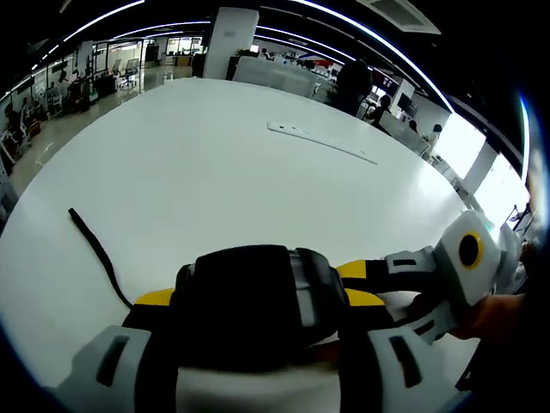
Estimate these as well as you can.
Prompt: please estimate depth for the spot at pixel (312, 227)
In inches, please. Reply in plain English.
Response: The camera sees the spot at pixel (312, 227) at a depth of 7.7 inches.

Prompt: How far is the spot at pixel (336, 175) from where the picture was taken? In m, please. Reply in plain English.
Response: The z-distance from the camera to the spot at pixel (336, 175) is 0.288 meters.

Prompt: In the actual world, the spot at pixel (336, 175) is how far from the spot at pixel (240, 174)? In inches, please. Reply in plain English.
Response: As the crow flies, the spot at pixel (336, 175) to the spot at pixel (240, 174) is 6.5 inches.

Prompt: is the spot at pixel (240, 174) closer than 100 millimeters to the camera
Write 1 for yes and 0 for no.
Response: 0

